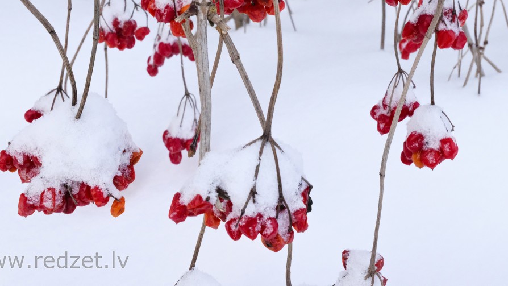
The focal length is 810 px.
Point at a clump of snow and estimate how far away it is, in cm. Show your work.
Pixel: (76, 146)
Opposite edges: (12, 156), (129, 136)
Size in pixels = sqrt((129 - 12)^2 + (156 - 136)^2) = 119 px
Real size ≈ 5.7 cm
Distance from the camera = focal length * real size / size in pixels = 810 * 5.7 / 119 = 38.8 cm
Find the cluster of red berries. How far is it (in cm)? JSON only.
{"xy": [66, 191], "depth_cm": 38.2}
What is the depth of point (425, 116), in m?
0.427
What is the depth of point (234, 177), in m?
0.343
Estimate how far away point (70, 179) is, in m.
0.377
